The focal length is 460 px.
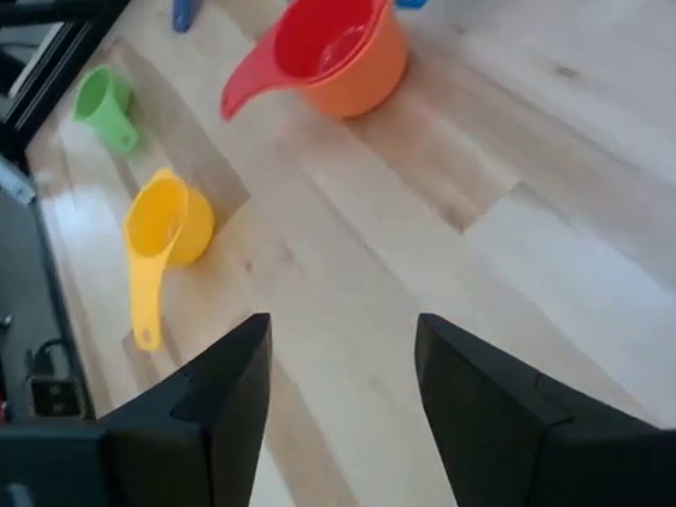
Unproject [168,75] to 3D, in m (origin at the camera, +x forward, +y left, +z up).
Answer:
(0.470, 0.180, 0.188)

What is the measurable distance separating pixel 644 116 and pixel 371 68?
0.15 meters

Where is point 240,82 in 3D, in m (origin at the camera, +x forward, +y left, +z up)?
(0.319, 0.070, 0.121)

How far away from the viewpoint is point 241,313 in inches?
12.84

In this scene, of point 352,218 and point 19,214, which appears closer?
point 352,218

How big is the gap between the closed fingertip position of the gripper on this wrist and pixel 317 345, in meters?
0.18

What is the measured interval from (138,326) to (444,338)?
0.30 meters

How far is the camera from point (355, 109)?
1.024 feet

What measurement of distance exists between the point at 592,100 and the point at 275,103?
0.742ft

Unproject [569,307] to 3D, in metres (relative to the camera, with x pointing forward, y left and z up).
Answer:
(0.224, -0.109, -0.026)

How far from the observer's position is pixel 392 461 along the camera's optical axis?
0.24m

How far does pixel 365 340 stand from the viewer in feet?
0.89

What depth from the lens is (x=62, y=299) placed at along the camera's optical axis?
454mm

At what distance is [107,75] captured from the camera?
18.89 inches

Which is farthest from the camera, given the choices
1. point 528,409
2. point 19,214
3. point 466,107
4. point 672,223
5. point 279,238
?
point 19,214

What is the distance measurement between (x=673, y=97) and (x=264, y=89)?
0.22m

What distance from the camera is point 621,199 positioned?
227mm

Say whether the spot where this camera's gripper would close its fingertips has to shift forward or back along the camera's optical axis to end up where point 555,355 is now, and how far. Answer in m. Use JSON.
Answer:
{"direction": "forward", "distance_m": 0.111}

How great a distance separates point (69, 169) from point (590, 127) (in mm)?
533

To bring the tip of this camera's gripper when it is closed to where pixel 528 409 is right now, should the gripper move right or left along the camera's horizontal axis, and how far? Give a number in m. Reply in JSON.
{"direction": "right", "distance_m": 0.024}

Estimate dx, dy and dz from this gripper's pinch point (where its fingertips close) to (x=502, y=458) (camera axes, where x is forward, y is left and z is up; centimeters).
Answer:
(-3.9, -2.2, -1.1)

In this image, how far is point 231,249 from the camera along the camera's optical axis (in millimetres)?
350

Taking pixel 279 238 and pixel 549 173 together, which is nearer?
pixel 549 173

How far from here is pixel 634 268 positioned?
216mm

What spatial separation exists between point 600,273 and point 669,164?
59 mm

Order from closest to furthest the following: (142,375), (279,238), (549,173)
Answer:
(549,173) < (279,238) < (142,375)
